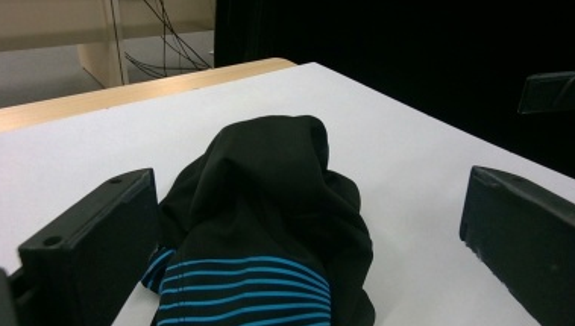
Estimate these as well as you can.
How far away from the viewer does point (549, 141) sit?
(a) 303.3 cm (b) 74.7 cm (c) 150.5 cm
(b)
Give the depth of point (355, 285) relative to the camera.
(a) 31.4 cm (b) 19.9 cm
(b)
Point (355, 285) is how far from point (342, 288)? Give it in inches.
0.3 in
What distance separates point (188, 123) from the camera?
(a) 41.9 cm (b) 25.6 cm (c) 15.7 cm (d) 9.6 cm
(a)
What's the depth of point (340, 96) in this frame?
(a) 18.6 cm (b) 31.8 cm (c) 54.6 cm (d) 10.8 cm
(c)
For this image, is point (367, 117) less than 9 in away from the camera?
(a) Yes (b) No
(b)
